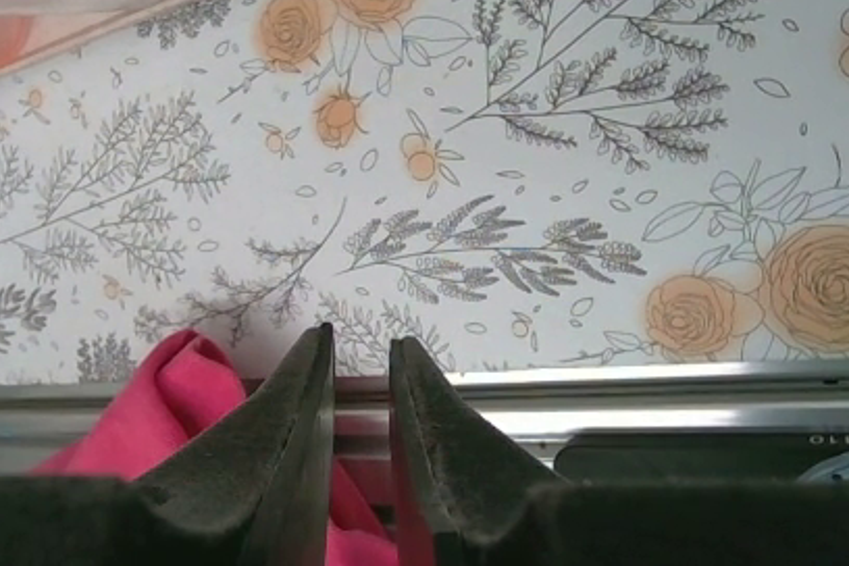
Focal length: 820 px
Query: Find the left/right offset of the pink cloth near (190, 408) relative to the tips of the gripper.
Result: left 68 millimeters
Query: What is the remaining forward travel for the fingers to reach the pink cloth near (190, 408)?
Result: 73 millimeters
